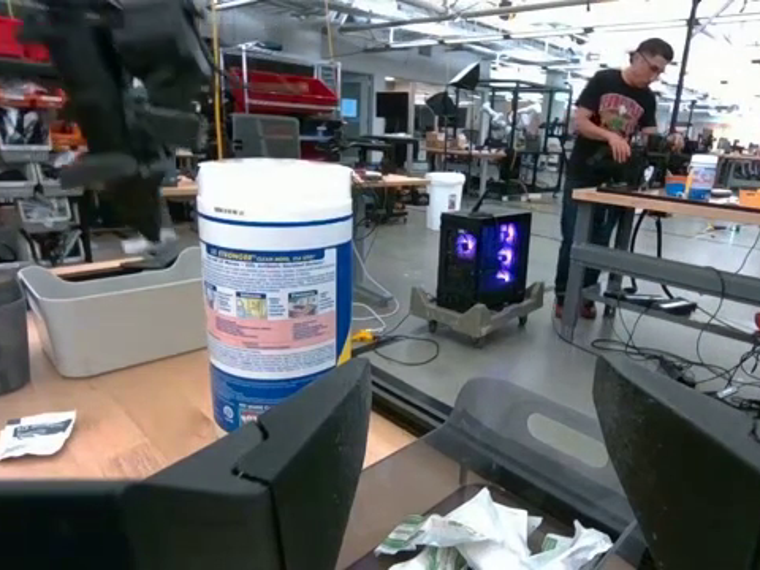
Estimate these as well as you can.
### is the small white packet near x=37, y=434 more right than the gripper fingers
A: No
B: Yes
A

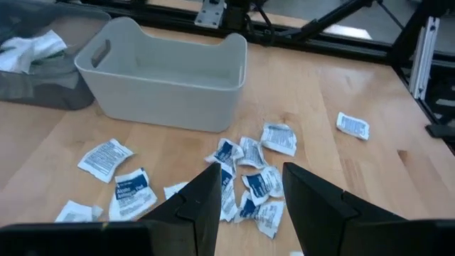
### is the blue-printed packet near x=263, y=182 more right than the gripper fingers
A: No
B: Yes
B

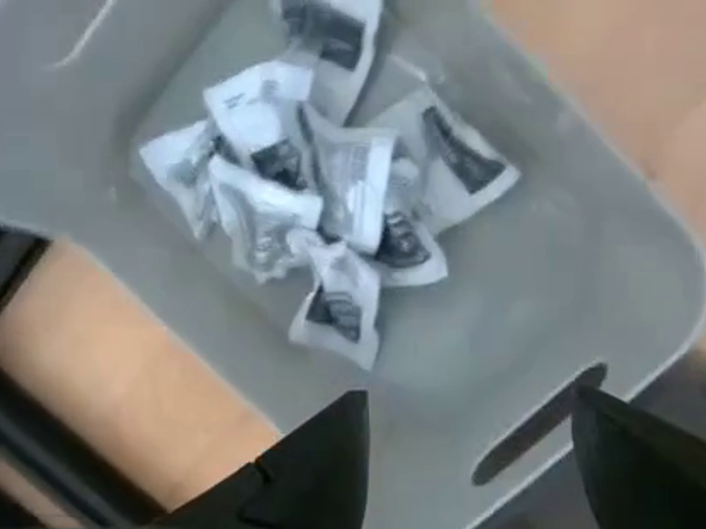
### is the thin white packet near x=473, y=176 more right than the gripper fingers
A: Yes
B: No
A

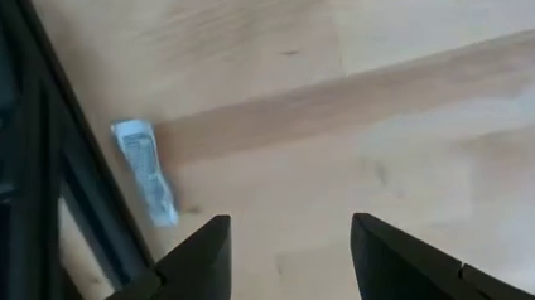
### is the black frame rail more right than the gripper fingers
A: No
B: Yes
A

